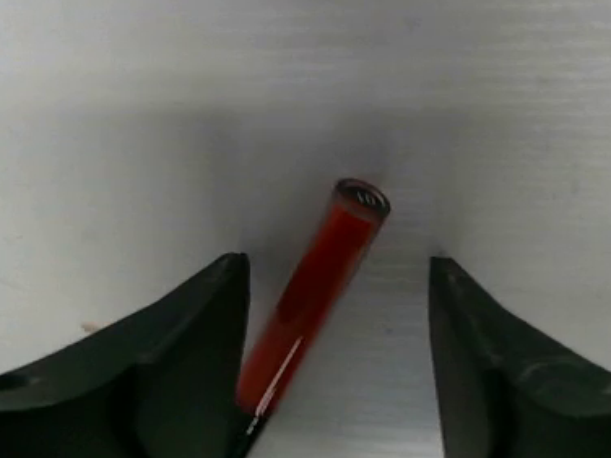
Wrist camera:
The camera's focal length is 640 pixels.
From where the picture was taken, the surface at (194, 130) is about 139 millimetres away.
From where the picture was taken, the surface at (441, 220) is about 142 millimetres away.
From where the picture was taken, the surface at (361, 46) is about 124 millimetres away.
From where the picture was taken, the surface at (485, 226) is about 141 millimetres away.
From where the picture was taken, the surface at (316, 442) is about 185 millimetres away.
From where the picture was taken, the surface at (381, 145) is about 135 millimetres away.
